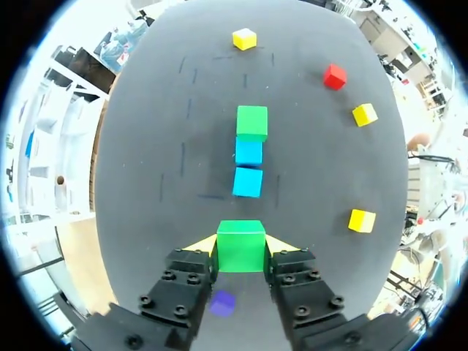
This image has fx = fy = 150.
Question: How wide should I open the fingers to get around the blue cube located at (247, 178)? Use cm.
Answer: 3.0 cm.

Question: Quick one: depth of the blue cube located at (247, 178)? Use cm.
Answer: 17.0 cm.

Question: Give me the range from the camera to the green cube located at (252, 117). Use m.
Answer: 0.143 m.

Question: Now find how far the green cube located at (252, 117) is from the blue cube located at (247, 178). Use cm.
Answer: 6.7 cm.

